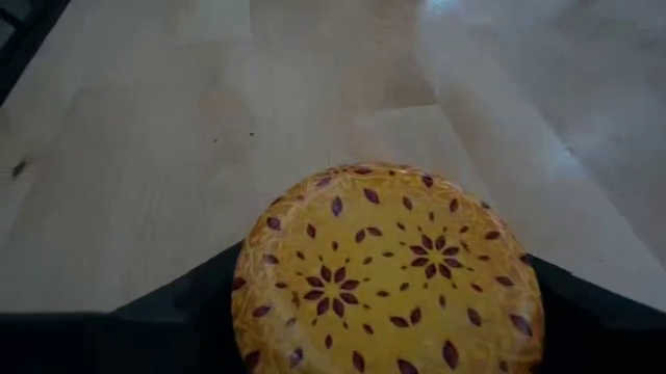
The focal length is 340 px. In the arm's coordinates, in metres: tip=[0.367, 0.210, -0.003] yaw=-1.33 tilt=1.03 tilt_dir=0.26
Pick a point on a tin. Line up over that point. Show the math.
Tin: pixel (385, 271)
Going straight down, the gripper lands at: (366, 246)
Error right in the picture ≈ 0.001 m
Error up in the picture ≈ -0.024 m
Picture right, in the arm's axes = (cos(yaw), sin(yaw)) = (cos(-1.33), sin(-1.33)) = (0.238, -0.971)
Picture up, in the arm's axes = (-sin(yaw), cos(yaw)) = (0.971, 0.238)
Move = error right × picture right + error up × picture up = 0.001 × (0.238, -0.971) + (-0.024) × (0.971, 0.238) = (-0.023, -0.007) m
Goal = tip + move = (0.367, 0.210) + (-0.023, -0.007) = (0.344, 0.203) m
Distance to move = √((-0.023)² + (-0.007)²) = 0.024 m
Lined up already (within 0.02 m)? 0.024 ≥ 0.02, so no
